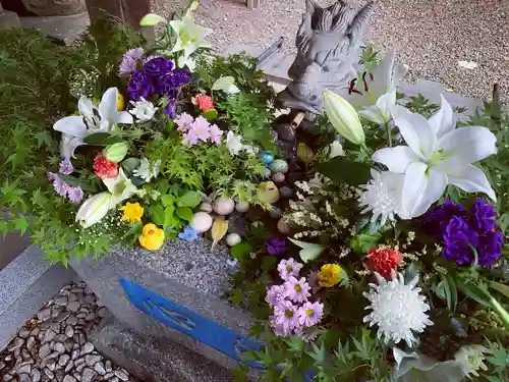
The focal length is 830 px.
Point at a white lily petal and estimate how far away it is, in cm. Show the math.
Pixel: (466, 146)
Edge pixels: (443, 153), (496, 138)
Span in the image = √((496 − 443)² + (153 − 138)²) = 55 px
Real span ≈ 7.1 cm
Distance from the camera = focal length × real span ÷ span in the image = 830 × 7.1 ÷ 55 = 107.1 cm
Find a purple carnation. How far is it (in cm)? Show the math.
Pixel: (459, 240)
Edge pixels: (457, 216), (461, 264)
Span in the image = √((461 − 457)² + (264 − 216)²) = 48 px
Real span ≈ 6.7 cm
Distance from the camera = focal length × real span ÷ span in the image = 830 × 6.7 ÷ 48 = 115.9 cm
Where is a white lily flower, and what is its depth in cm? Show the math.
Pixel: (437, 157)
Edge pixels: (375, 161), (496, 150)
Span in the image = √((496 − 375)² + (161 − 150)²) = 121 px
Real span ≈ 15.7 cm
Distance from the camera = focal length × real span ÷ span in the image = 830 × 15.7 ÷ 121 = 107.7 cm
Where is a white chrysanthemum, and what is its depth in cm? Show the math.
Pixel: (397, 309)
Edge pixels: (377, 273), (413, 341)
Span in the image = √((413 − 377)² + (341 − 273)²) = 77 px
Real span ≈ 10.4 cm
Distance from the camera = focal length × real span ÷ span in the image = 830 × 10.4 ÷ 77 = 112.1 cm
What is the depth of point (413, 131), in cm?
107.6
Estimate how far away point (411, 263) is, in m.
1.214
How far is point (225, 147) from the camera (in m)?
1.410
